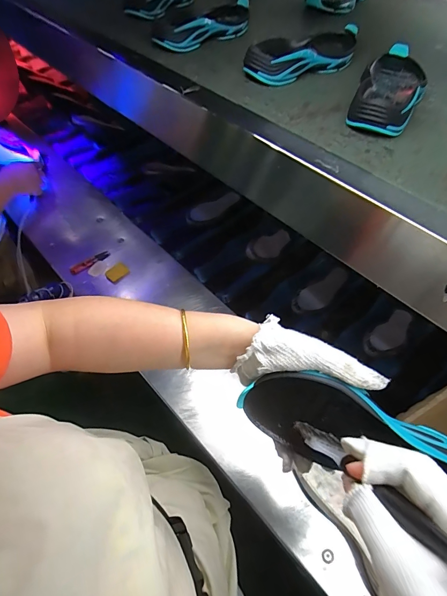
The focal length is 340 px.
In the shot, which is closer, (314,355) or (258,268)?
(314,355)

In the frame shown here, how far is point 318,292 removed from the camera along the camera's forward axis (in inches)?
31.28

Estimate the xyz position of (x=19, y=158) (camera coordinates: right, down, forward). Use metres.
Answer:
(-0.596, -0.407, 0.977)

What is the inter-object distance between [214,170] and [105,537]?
18.78 inches

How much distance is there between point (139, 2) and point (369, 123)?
22.13 inches

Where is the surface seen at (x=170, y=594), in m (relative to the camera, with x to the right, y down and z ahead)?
(-0.033, 0.186, 0.210)

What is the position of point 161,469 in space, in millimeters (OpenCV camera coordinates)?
(-76, 208, 407)

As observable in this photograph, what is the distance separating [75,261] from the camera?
85.9 cm

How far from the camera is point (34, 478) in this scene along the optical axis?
7.27 inches

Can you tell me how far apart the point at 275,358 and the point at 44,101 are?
159.5cm

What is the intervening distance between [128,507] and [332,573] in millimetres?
468

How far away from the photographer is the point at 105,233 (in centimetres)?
91.7

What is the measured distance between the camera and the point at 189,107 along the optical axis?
0.478 m

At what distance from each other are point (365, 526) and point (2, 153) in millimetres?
1180

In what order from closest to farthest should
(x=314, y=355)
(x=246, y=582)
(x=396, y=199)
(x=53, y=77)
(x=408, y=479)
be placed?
(x=408, y=479) < (x=314, y=355) < (x=396, y=199) < (x=246, y=582) < (x=53, y=77)

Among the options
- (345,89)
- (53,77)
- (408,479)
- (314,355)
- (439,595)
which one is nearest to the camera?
(439,595)

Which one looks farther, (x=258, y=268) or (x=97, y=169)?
(x=97, y=169)

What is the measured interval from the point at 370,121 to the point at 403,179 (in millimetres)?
94

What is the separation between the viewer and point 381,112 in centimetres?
39.7

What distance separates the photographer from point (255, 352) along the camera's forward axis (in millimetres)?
311

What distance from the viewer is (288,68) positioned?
0.484 metres

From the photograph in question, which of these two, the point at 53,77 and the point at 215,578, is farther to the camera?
the point at 53,77

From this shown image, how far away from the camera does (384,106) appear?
0.396 meters
